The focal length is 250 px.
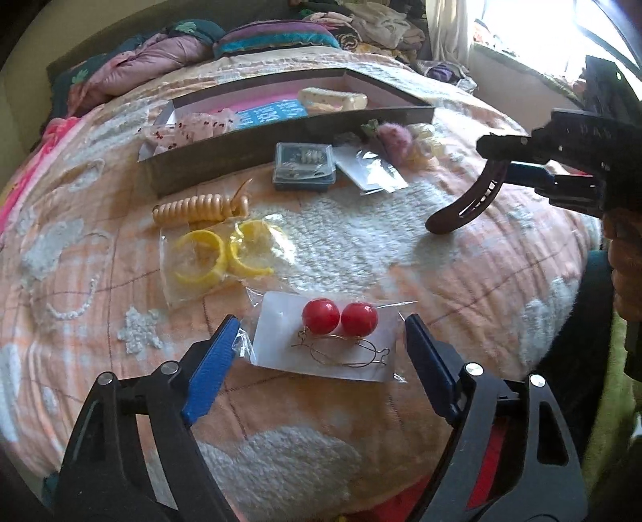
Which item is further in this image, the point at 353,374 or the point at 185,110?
the point at 185,110

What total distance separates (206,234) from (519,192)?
0.993 ft

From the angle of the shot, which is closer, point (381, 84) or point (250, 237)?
point (250, 237)

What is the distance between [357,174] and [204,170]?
0.411 feet

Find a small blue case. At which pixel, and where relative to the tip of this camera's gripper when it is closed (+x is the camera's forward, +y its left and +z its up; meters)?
[303, 166], offset (0.039, 0.012, 0.099)

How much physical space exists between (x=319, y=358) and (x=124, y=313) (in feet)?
0.41

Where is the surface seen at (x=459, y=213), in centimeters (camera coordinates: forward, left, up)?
(15.0, -9.6, 2.9)

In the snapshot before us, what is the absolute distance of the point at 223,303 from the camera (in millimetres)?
128

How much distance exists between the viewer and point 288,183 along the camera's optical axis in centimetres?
17.3

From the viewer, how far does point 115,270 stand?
0.13 metres

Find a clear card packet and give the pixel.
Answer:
[371,170]

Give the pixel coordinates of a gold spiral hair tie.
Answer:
(196, 209)

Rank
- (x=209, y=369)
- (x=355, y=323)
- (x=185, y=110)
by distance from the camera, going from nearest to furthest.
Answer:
(x=209, y=369) → (x=355, y=323) → (x=185, y=110)

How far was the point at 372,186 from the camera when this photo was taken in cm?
17.2

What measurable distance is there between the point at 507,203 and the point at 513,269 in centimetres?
8.1

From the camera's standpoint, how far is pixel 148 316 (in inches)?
4.66

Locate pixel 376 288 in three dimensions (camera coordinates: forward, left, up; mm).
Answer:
(138, -32, -19)

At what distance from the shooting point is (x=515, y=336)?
0.414ft

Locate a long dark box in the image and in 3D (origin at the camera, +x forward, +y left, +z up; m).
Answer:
(248,148), at (0.183, 0.059, 0.088)

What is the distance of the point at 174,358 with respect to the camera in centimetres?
10.8

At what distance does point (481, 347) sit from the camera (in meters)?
0.12

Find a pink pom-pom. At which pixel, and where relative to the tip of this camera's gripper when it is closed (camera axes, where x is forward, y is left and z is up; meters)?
(395, 136), offset (0.061, -0.066, 0.139)
